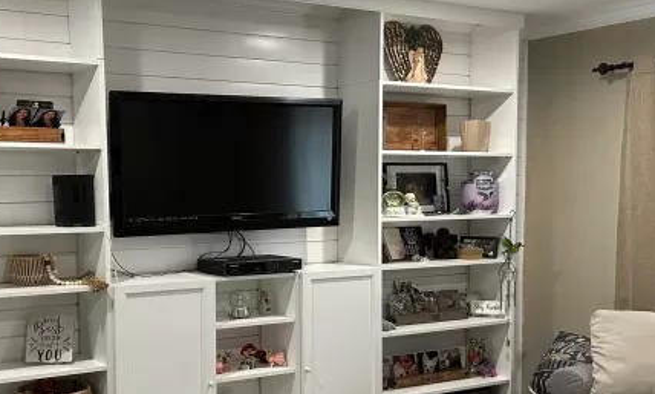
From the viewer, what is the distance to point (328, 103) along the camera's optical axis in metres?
4.03

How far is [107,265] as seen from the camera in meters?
3.30

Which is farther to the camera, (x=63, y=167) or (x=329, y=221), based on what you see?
(x=329, y=221)

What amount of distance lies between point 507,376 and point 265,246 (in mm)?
1571

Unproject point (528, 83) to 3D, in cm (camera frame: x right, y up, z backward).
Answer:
(113, 64, -506)

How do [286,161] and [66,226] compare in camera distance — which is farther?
[286,161]

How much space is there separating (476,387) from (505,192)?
40.8 inches

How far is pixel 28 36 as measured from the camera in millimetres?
3394

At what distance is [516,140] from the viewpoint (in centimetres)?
471

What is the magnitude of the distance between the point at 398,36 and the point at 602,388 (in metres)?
1.88

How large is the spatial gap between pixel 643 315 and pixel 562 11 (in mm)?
1724

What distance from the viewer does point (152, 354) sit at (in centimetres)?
341

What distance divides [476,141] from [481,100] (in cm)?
33

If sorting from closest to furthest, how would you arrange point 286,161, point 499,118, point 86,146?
point 86,146, point 286,161, point 499,118

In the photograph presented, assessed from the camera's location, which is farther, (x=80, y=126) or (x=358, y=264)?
(x=358, y=264)

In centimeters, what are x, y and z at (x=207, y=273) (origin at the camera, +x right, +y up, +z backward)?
(-52, -33, -368)

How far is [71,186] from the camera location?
3.25 m

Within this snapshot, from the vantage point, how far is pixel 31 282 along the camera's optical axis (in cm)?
323

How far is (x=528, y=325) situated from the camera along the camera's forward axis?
507 centimetres

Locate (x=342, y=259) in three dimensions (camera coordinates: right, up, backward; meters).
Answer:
(0.07, -0.31, -4.31)

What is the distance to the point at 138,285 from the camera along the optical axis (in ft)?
11.0

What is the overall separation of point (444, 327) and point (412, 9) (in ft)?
5.17

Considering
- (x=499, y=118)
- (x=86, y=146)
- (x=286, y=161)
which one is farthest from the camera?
(x=499, y=118)
